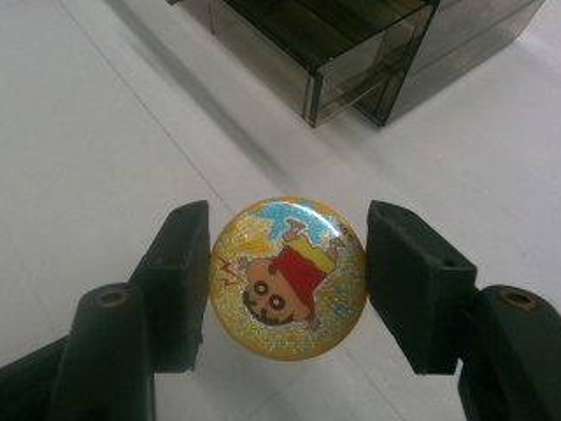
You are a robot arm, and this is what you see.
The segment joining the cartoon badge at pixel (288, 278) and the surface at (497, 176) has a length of 169 mm.
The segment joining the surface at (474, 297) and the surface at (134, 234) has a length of 147 mm.
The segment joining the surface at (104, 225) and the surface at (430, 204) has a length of 160 mm.
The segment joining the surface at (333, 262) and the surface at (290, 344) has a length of 21 mm.
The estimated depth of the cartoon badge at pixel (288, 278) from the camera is 85 mm.
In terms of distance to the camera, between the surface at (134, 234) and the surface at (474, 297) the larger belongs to the surface at (134, 234).
